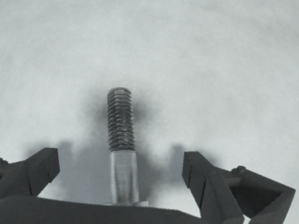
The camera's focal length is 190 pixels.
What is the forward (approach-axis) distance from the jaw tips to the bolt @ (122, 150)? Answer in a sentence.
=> Ignoring sideways offset, the bolt @ (122, 150) is ahead of the fingertips along the gripper's pointing direction by 0.5 inches.
